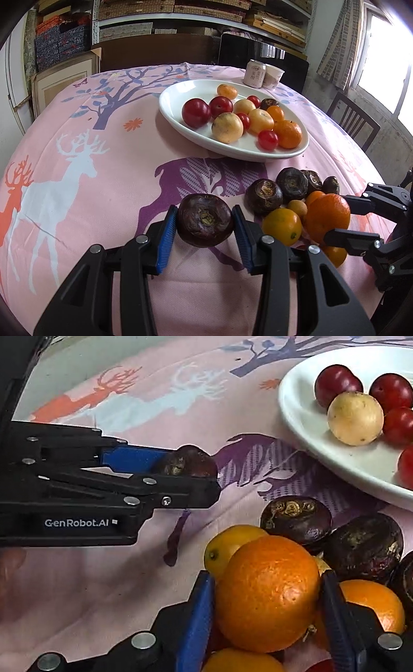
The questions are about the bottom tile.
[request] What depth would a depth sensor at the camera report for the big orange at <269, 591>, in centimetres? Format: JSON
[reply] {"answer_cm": 10.4}
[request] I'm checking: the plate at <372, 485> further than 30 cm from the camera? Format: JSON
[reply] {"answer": false}
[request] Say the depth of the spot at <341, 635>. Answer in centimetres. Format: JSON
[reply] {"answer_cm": 7.7}
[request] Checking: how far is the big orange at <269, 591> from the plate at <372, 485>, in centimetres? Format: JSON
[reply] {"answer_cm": 9.4}
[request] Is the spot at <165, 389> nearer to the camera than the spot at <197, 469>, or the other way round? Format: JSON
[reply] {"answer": "spot at <197, 469>"}
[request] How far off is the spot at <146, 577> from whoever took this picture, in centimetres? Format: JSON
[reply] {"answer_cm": 18.8}
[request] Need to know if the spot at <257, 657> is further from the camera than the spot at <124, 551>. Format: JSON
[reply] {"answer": false}
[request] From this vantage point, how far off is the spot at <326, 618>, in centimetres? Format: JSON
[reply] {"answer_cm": 9.6}
